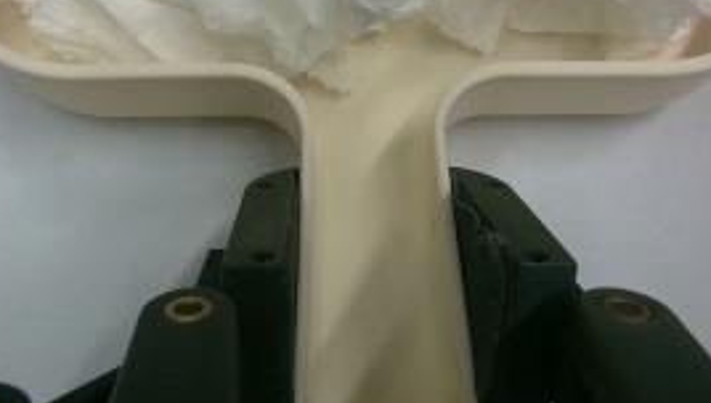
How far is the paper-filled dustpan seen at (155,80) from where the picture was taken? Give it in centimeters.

9.4 cm

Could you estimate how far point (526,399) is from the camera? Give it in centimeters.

7.5 cm

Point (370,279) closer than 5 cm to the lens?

No

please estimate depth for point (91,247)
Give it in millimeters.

115 mm

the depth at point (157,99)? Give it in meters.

0.100 m

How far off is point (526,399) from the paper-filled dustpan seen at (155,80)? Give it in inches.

2.9 in

